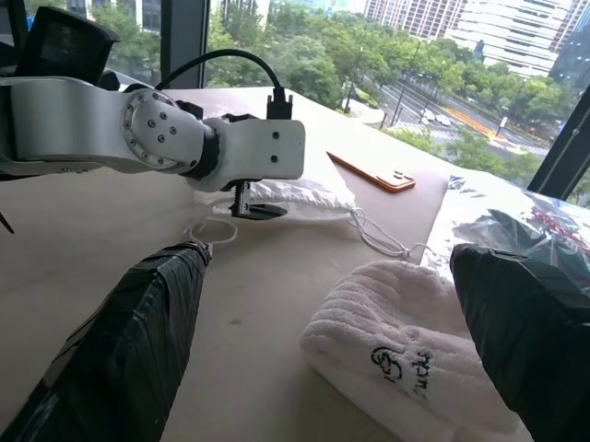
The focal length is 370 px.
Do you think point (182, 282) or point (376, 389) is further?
point (376, 389)

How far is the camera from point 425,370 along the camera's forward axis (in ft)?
0.665

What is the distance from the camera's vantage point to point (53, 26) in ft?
0.761

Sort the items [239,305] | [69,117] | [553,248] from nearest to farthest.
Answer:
[69,117], [239,305], [553,248]

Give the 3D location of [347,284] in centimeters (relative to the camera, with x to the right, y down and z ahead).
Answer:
(4.8, 5.1, 28.7)

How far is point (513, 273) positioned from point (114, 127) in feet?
0.732

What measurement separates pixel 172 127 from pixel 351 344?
7.40 inches

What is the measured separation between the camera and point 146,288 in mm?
69

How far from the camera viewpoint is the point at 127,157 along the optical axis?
9.20 inches

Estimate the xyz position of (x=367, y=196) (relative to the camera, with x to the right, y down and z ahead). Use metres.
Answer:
(0.108, -0.030, 0.484)

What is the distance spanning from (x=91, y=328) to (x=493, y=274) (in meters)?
0.081

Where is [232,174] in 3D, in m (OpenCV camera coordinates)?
(-0.043, -0.037, 0.304)

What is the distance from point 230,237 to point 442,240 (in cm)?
23.6

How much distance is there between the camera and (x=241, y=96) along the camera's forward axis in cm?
77.8

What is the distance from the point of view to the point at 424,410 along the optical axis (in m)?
0.210

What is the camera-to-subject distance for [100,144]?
21.8 centimetres

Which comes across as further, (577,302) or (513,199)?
(513,199)

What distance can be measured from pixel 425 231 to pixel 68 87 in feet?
1.219

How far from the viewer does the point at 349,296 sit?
0.885 ft

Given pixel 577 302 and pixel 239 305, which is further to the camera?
pixel 239 305

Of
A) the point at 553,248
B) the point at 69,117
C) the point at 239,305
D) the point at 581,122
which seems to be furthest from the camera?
the point at 581,122

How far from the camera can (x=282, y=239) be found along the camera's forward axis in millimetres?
367

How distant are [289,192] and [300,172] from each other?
0.350 ft
